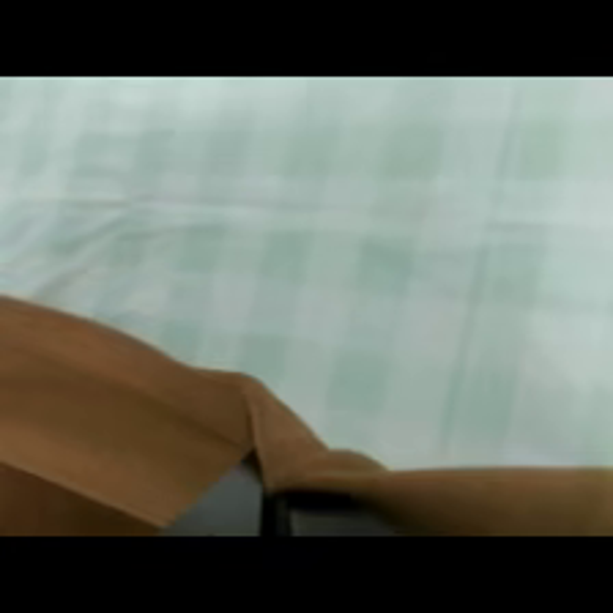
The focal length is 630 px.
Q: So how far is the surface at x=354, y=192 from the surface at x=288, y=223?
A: 0.054 meters.
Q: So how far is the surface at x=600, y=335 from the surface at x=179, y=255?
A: 0.314 meters.
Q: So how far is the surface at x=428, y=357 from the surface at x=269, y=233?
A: 0.156 meters.
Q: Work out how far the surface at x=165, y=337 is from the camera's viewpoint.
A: 0.509 meters.
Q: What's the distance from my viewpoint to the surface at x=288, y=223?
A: 0.472 meters.
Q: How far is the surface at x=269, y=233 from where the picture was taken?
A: 0.479 meters.
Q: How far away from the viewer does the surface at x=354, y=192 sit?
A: 0.452 meters.
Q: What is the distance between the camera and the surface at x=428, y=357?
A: 0.405 meters.
